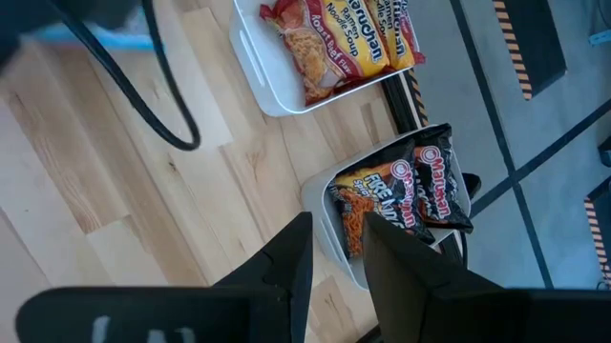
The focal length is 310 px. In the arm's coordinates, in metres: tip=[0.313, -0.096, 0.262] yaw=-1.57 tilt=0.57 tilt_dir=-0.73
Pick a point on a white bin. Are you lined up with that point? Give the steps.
White bin: at (285, 90)
Spot straight below the gripper: (226, 199)
Offset right in the image ≈ 0.067 m
Offset up in the image ≈ 0.134 m
Image right, in the arm's axes = (cos(yaw), sin(yaw)) = (cos(-1.57), sin(-1.57)) = (0.001, -1.000)
Image up, in the arm's axes = (-sin(yaw), cos(yaw)) = (1.000, 0.001)
Move = offset right * image right + offset up * image up = 0.067 * (0.001, -1.000) + 0.134 * (1.000, 0.001) = (0.134, -0.067) m
New position = tip + move = (0.313, -0.096) + (0.134, -0.067) = (0.447, -0.163) m
Length of the move = sqrt(0.134^2 + (-0.067)^2) = 0.150 m
Lined up (within 0.02 m)? 0.150 >= 0.02, so no
